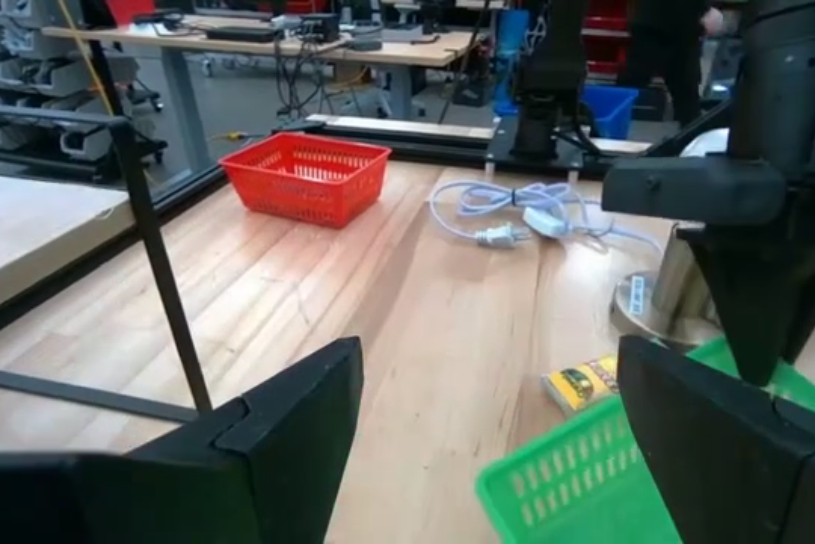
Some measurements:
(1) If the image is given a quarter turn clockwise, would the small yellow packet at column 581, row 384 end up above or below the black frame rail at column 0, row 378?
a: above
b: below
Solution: b
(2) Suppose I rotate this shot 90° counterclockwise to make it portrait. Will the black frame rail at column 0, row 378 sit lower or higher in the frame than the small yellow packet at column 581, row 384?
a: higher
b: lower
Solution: b
